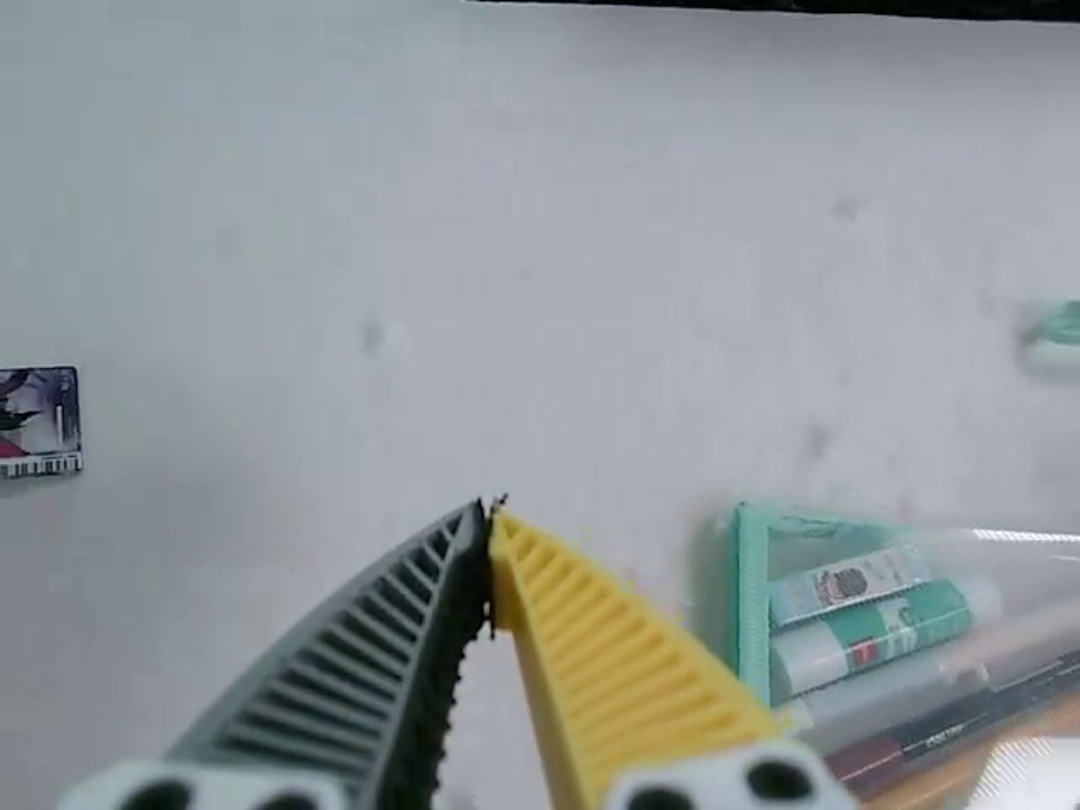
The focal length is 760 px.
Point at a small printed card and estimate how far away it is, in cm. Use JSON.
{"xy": [37, 422], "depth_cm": 32.6}
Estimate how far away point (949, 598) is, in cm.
27.9
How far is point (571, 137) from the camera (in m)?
0.374
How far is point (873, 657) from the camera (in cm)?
27.3
